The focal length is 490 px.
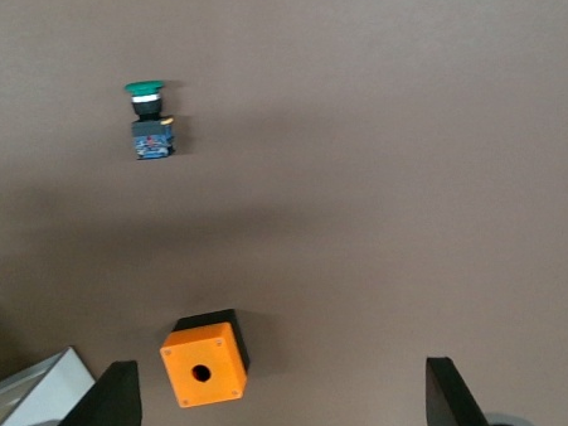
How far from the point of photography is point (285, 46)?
49.3 centimetres

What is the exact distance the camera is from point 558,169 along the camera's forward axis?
1.648 feet

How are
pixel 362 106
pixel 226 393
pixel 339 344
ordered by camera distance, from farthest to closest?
pixel 339 344
pixel 226 393
pixel 362 106

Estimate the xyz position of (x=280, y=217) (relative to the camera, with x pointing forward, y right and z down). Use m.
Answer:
(0.551, -0.003, 0.005)

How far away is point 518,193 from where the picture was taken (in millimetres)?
515

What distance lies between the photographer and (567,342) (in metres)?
0.562

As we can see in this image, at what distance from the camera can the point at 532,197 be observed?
0.515 m

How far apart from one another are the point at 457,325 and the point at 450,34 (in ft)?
1.083

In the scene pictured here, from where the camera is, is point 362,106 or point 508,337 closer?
point 362,106

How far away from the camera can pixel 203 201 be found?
1.818 ft

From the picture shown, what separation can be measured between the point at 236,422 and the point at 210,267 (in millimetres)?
217

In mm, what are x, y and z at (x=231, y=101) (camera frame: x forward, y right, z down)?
(517, -55, -118)

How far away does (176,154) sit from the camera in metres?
0.541

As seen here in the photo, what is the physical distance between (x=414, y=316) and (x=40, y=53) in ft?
1.662

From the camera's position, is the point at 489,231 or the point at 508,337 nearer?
the point at 489,231

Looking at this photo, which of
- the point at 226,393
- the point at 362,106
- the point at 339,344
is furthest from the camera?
the point at 339,344

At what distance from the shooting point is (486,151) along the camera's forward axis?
50.5 centimetres

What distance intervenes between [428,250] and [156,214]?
311mm

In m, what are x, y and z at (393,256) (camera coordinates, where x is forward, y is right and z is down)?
(0.552, 0.125, 0.049)

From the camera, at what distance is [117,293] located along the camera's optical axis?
1.968ft

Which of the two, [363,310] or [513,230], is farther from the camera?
[363,310]

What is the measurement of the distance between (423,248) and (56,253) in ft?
1.406

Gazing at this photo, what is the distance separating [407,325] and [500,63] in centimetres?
31.2
